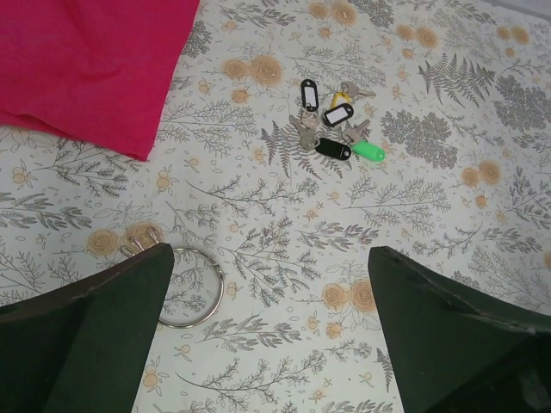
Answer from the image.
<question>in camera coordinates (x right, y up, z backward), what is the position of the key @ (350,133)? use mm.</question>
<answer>98, 103, -448</answer>
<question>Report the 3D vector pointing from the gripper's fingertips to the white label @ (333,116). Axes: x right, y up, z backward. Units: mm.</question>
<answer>78, 143, -293</answer>
